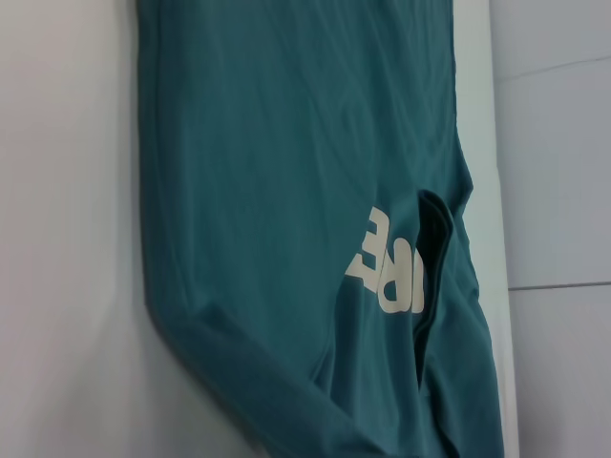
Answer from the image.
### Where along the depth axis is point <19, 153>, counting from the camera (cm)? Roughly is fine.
Around 14 cm

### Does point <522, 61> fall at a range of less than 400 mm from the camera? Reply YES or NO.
NO

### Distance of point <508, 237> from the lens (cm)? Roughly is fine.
Around 97 cm

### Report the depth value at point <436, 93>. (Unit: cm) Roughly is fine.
Around 57 cm

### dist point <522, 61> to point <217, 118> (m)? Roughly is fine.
Around 0.97 m

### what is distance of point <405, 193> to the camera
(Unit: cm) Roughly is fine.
Around 40 cm

